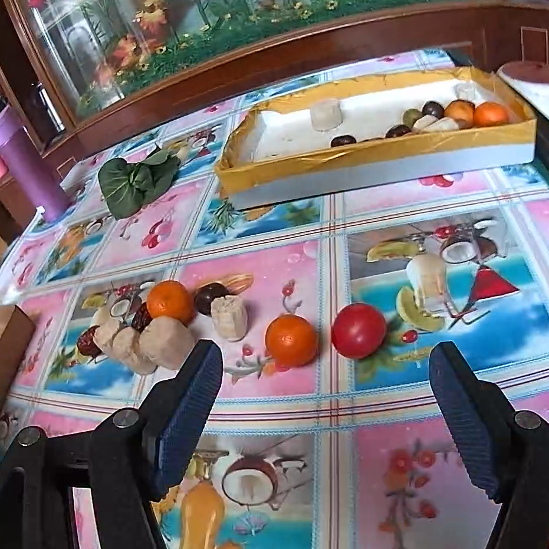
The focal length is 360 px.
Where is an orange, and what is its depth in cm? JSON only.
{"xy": [292, 344], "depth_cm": 19.6}
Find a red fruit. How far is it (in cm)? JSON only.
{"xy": [360, 328], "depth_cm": 19.2}
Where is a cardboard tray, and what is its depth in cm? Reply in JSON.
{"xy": [265, 165], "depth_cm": 29.6}
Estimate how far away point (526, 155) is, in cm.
27.9
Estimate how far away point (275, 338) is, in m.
0.199
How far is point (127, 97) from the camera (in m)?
1.210
